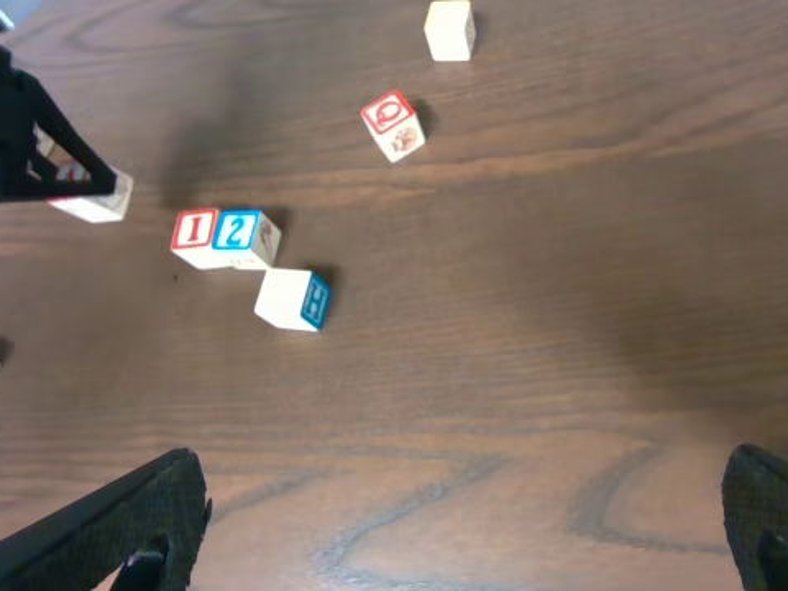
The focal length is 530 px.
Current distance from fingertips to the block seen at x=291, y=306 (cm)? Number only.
24.4
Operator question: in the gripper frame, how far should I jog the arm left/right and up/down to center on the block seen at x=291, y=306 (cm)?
left 9.9 / down 6.7
